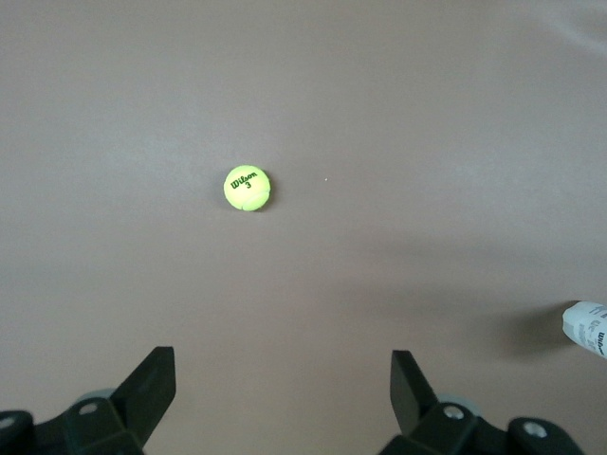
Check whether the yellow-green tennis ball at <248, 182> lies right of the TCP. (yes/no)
No.
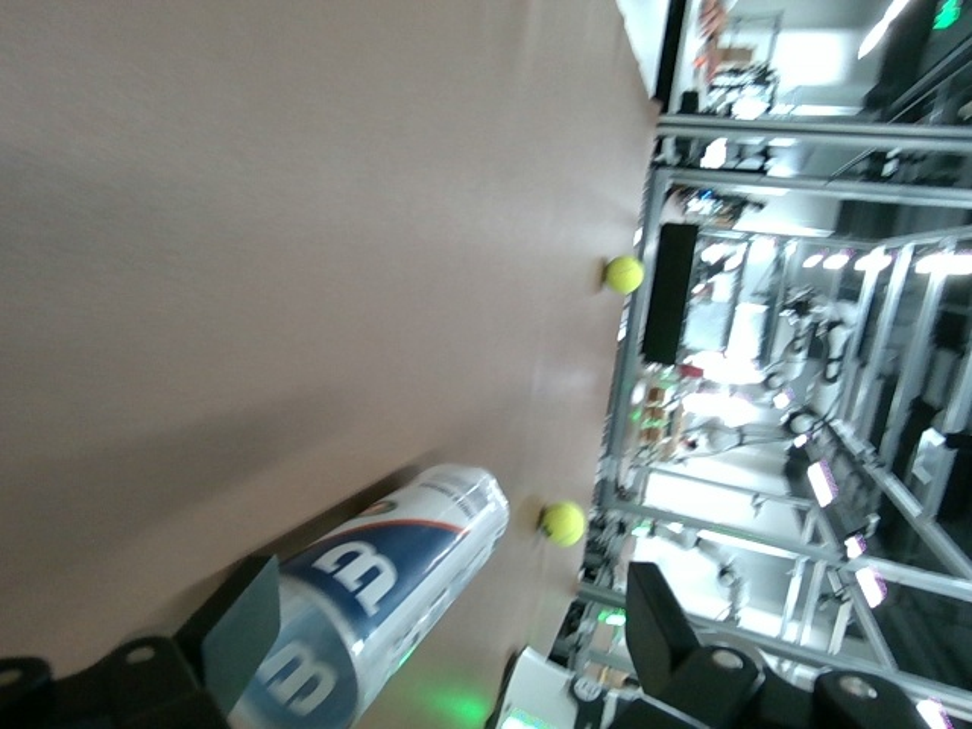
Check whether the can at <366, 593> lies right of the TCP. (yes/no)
No.
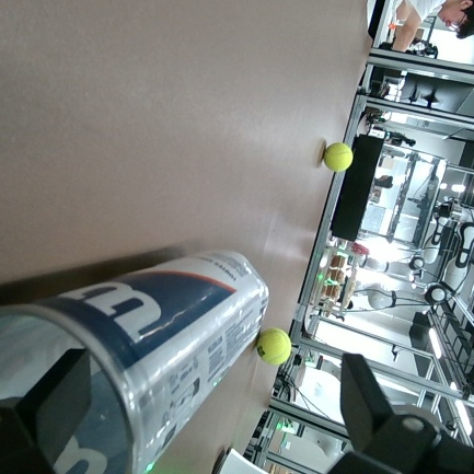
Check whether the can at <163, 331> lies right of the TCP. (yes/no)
No.
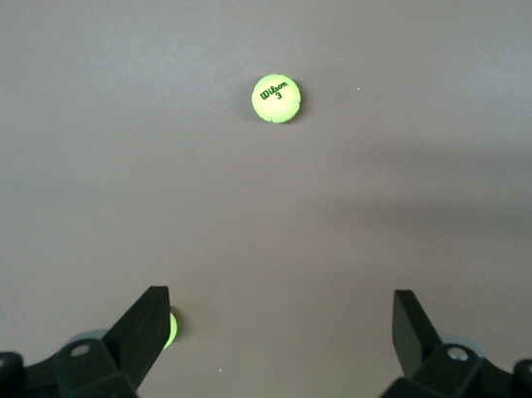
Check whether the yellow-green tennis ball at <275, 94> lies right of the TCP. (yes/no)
No.
